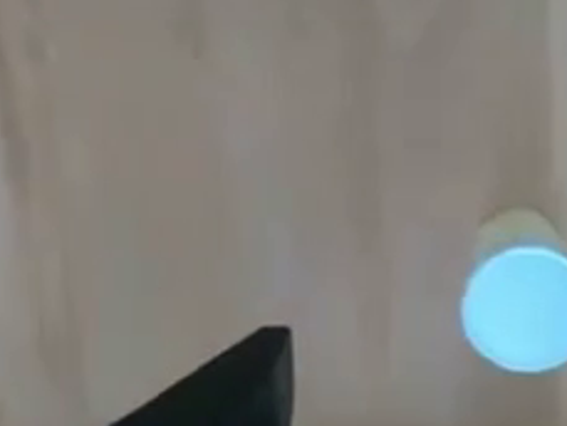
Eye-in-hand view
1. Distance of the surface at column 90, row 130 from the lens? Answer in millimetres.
Maybe 239 millimetres.
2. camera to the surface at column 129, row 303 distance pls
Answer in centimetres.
Somewhere near 24.6 centimetres.
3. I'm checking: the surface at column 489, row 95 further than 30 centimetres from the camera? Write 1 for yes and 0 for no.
0
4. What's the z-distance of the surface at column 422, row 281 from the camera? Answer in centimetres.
Approximately 22.4 centimetres.
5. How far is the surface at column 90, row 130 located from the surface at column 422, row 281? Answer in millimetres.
Close to 104 millimetres.
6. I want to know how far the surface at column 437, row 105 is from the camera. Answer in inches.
I'd estimate 8.4 inches.
